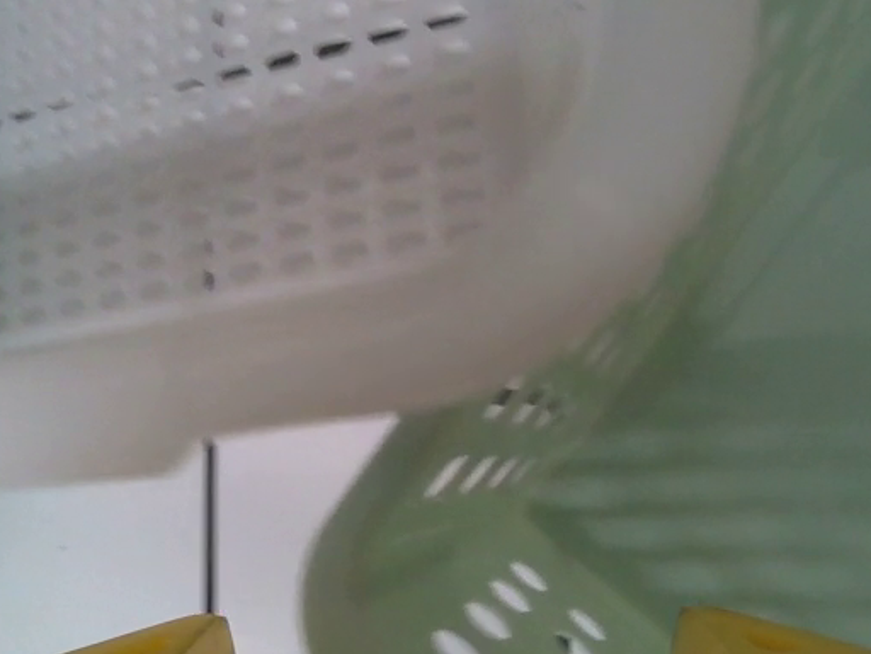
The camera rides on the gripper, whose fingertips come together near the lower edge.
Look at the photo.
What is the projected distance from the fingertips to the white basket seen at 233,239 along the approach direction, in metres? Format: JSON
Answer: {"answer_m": 0.121}
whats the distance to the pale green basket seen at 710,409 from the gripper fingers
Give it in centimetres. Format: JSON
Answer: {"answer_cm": 9.0}
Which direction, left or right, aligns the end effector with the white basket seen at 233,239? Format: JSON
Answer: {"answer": "left"}
